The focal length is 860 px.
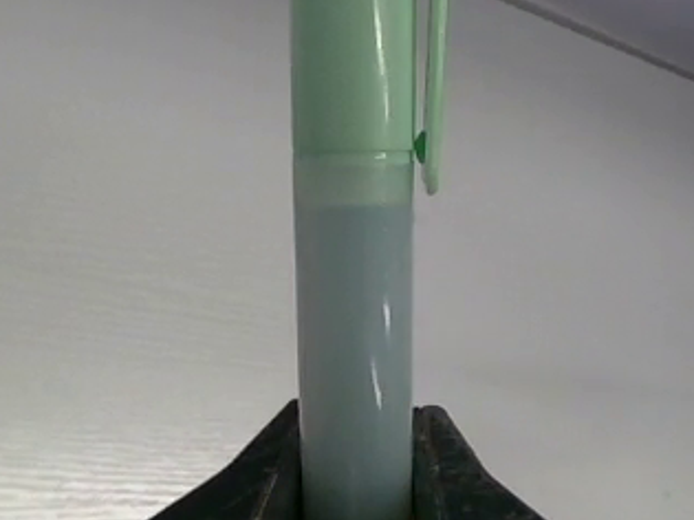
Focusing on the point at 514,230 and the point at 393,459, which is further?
the point at 514,230

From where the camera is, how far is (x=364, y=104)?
0.097m

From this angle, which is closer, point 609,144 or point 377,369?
point 377,369

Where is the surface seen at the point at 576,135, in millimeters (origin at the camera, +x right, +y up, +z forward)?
(180, 97, 674)

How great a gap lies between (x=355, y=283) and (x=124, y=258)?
0.317m

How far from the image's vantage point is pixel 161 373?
37.9 centimetres

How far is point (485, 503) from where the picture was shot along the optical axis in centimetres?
9.4

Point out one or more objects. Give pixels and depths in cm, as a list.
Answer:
- light-green capped marker [355,291]: 10.1 cm

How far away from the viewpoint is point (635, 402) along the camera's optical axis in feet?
1.783

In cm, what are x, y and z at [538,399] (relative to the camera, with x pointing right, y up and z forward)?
(11.3, -8.2, 49.7)

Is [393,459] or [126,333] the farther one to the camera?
[126,333]

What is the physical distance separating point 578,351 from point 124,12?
0.332m

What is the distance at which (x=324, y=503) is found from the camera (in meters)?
0.097

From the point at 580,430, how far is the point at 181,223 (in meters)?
0.261

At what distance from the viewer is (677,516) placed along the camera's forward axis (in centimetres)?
50.9

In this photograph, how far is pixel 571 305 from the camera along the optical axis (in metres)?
0.559

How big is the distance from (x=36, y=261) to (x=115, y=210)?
0.048m

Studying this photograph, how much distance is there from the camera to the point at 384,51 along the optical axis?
9.7 centimetres
